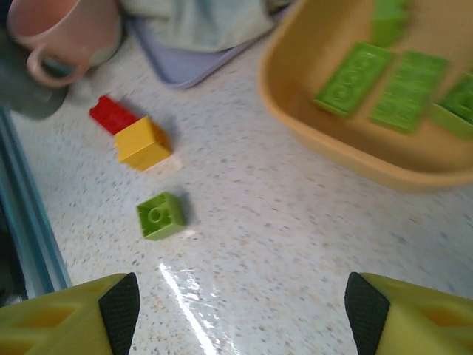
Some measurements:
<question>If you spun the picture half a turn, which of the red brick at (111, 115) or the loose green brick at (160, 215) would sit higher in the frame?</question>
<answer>the loose green brick</answer>
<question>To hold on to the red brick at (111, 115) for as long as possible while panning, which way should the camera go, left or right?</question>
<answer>left</answer>
